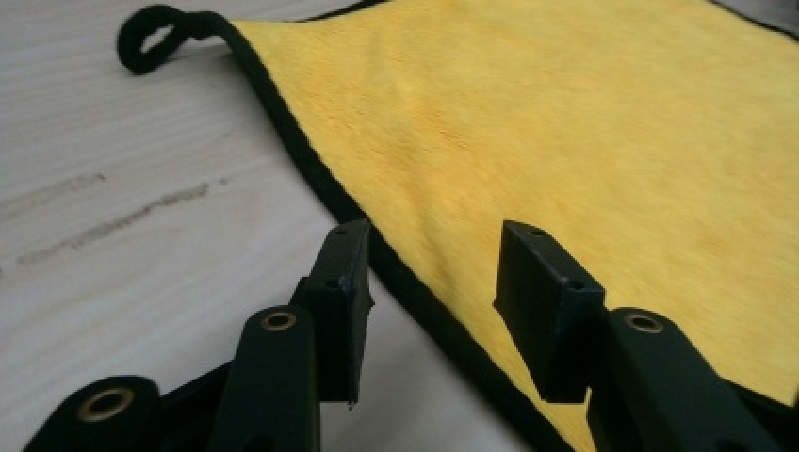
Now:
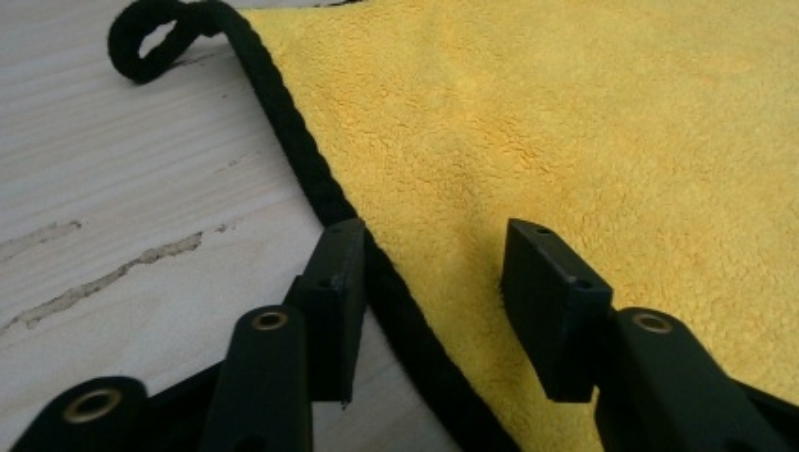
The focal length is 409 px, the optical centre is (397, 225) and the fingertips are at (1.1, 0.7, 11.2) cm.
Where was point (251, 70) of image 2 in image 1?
[246, 66]
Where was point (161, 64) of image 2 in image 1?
[157, 59]
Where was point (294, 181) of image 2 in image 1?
[281, 149]
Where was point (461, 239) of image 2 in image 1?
[408, 191]
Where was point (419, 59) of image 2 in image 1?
[368, 66]
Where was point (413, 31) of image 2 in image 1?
[362, 45]
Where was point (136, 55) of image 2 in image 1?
[139, 51]
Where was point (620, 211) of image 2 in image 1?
[514, 175]
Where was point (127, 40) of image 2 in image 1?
[132, 39]
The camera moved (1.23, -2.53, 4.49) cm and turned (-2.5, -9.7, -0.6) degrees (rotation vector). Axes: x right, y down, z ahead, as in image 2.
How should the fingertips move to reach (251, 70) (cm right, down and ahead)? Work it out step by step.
Same point in image 1: (246, 66)
Lens distortion: small
Without the rotation = (246, 66) rotated by (2.5, 9.7, 0.6) degrees = (320, 52)
Shift in x = 320 - 251 = 69 px
Pixels from centre = 320 - 397 = -77 px
Depth = (focal length · move right - pixels from centre · move ahead) / shift = (409 · 1.23 - (-77) · 4.49) / 69 = (503.07 - (-345.73)) / 69 = 848.8 / 69 = 12.3 cm
Right of the camera = (x - centre x) · depth / focal length = (251 - 397) · 12.3 / 409 = -4.4 cm
Down from the camera = (y - centre y) · depth / focal length = (70 - 225) · 12.3 / 409 = -4.7 cm
Offset = (right, down, depth) - fingertips = (-4.4, -4.7, 12.3) - (1.1, 0.7, 11.2) = (-5.5, -5.4, 1.1) cm
If I closed now, would that point be between the fingertips? no
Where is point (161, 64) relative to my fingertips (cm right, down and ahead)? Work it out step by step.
Same point in image 1: (157, 59)
Lens distortion: small
Without the rotation = (157, 59) rotated by (2.5, 9.7, 0.6) degrees = (241, 50)
Shift in x = 241 - 161 = 80 px
Pixels from centre = 241 - 397 = -156 px
Depth = (focal length · move right - pixels from centre · move ahead) / shift = (409 · 1.23 - (-156) · 4.49) / 80 = (503.07 - (-700.44)) / 80 = 1203.51 / 80 = 15.0 cm
Right of the camera = (x - centre x) · depth / focal length = (161 - 397) · 15.0 / 409 = -8.7 cm
Down from the camera = (y - centre y) · depth / focal length = (64 - 225) · 15.0 / 409 = -5.9 cm
Offset = (right, down, depth) - fingertips = (-8.7, -5.9, 15.0) - (1.1, 0.7, 11.2) = (-9.8, -6.6, 3.8) cm
If I closed now, would that point be between the fingertips? no
